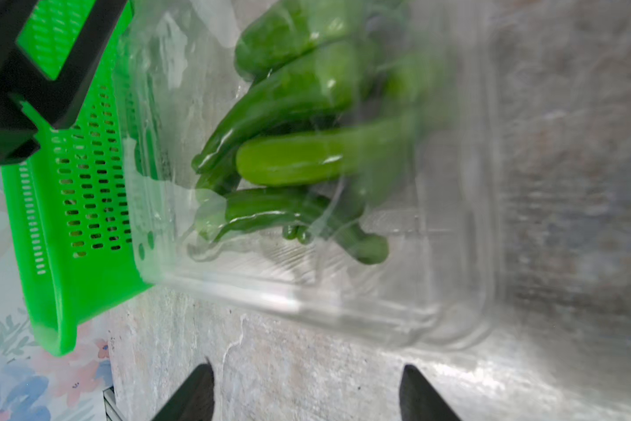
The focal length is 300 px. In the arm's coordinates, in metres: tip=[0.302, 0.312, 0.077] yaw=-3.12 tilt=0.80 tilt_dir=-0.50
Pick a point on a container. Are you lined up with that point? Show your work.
Container: at (334, 50)
Going straight down, the gripper lands at: (402, 314)
Offset right in the image ≈ -0.009 m
Offset up in the image ≈ 0.103 m
Image right, in the arm's axes = (cos(yaw), sin(yaw)) = (cos(-3.12), sin(-3.12)) = (-1.000, -0.022)
Image up, in the arm's axes = (-sin(yaw), cos(yaw)) = (0.022, -1.000)
Move = offset right × image right + offset up × image up = -0.009 × (-1.000, -0.022) + 0.103 × (0.022, -1.000) = (0.011, -0.103) m
Target = tip + move = (0.302, 0.312) + (0.011, -0.103) = (0.313, 0.209) m
Distance to move = √(0.011² + (-0.103)²) = 0.104 m
Lined up (within 0.02 m)? 0.104 ≥ 0.02, so no
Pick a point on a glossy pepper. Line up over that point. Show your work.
Glossy pepper: at (319, 15)
Going straight down, the gripper lands at: (402, 314)
Offset right in the image ≈ -0.015 m
Offset up in the image ≈ 0.115 m
Image right, in the arm's axes = (cos(yaw), sin(yaw)) = (cos(-3.12), sin(-3.12)) = (-1.000, -0.022)
Image up, in the arm's axes = (-sin(yaw), cos(yaw)) = (0.022, -1.000)
Move = offset right × image right + offset up × image up = -0.015 × (-1.000, -0.022) + 0.115 × (0.022, -1.000) = (0.018, -0.115) m
Target = tip + move = (0.302, 0.312) + (0.018, -0.115) = (0.320, 0.197) m
Distance to move = √(0.018² + (-0.115)²) = 0.116 m
Lined up before moving (within 0.02 m)? 0.116 ≥ 0.02, so no
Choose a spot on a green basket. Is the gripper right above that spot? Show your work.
Green basket: at (66, 195)
Going straight down, the gripper lands at: (402, 314)
Offset right in the image ≈ -0.213 m
Offset up in the image ≈ 0.050 m
Image right, in the arm's axes = (cos(yaw), sin(yaw)) = (cos(-3.12), sin(-3.12)) = (-1.000, -0.022)
Image up, in the arm's axes = (-sin(yaw), cos(yaw)) = (0.022, -1.000)
Move = offset right × image right + offset up × image up = -0.213 × (-1.000, -0.022) + 0.050 × (0.022, -1.000) = (0.214, -0.045) m
Target = tip + move = (0.302, 0.312) + (0.214, -0.045) = (0.516, 0.267) m
Distance to move = √(0.214² + (-0.045)²) = 0.219 m
Lined up (within 0.02 m)? 0.219 ≥ 0.02, so no
